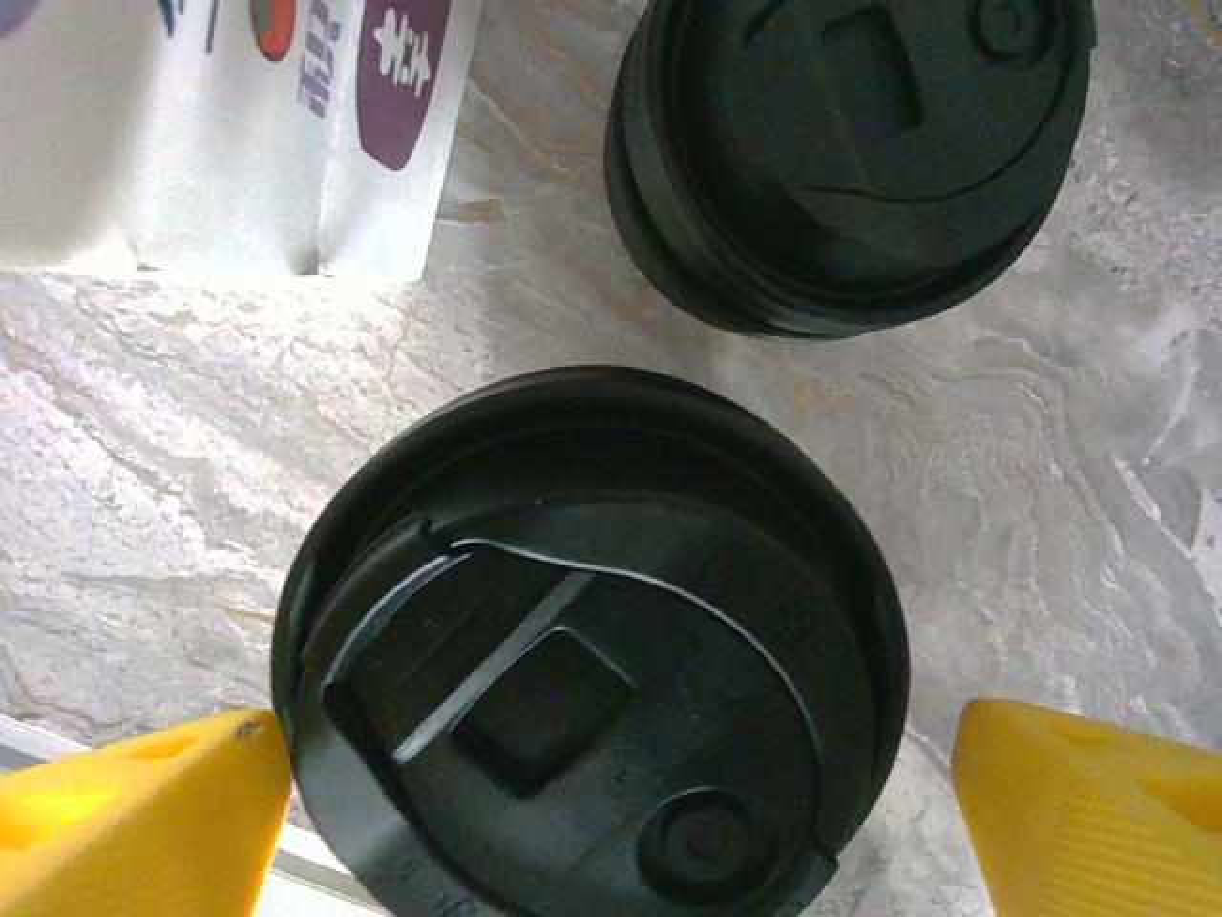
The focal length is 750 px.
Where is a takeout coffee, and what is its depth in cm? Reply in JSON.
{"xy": [583, 669], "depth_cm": 8.7}
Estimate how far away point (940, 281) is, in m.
0.144
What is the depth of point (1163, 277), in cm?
19.6
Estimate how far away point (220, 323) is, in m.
0.200
